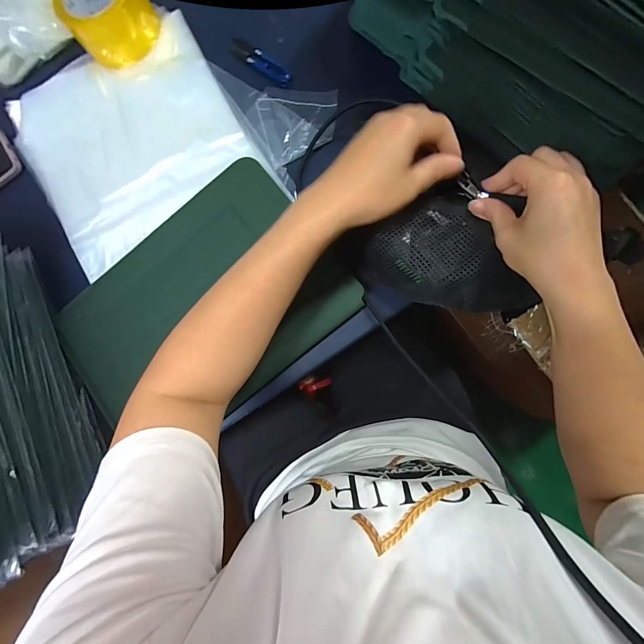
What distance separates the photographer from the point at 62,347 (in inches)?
16.39

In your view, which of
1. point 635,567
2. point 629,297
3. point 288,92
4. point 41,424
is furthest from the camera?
point 629,297

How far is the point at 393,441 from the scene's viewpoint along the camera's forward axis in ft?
1.351

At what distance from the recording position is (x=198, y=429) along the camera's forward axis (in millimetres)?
263

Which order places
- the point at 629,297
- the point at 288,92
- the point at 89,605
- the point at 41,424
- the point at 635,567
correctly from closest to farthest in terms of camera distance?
the point at 89,605 → the point at 635,567 → the point at 41,424 → the point at 288,92 → the point at 629,297

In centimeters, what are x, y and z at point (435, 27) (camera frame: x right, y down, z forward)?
(11.6, -30.2, 32.6)

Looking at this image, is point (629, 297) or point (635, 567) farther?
point (629, 297)

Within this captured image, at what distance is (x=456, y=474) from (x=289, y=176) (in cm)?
38.3

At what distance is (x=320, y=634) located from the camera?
15.8cm

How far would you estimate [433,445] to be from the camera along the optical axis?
0.400m

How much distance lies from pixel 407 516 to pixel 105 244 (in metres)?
0.470

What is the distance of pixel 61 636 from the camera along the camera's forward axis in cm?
14.1

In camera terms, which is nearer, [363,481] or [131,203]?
[363,481]

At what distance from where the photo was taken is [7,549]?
298 millimetres

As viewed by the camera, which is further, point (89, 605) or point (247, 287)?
point (247, 287)

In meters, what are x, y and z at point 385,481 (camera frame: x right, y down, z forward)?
(0.050, 0.126, 0.251)

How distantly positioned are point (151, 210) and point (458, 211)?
37.9cm

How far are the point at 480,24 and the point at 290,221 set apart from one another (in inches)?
9.72

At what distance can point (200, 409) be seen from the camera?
0.269 metres

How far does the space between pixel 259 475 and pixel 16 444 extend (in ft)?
0.928

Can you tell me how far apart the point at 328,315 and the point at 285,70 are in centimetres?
33.5

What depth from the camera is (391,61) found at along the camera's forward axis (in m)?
0.404

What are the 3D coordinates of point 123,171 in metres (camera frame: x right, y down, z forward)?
(-0.269, -0.203, 0.430)
